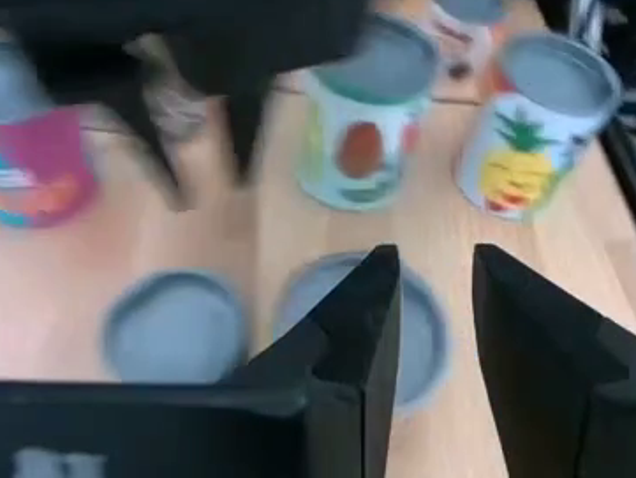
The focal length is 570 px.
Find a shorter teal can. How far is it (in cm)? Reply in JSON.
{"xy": [369, 90], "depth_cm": 26.4}
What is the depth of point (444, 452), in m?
0.236
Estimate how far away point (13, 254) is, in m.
0.306
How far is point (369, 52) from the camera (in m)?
0.283
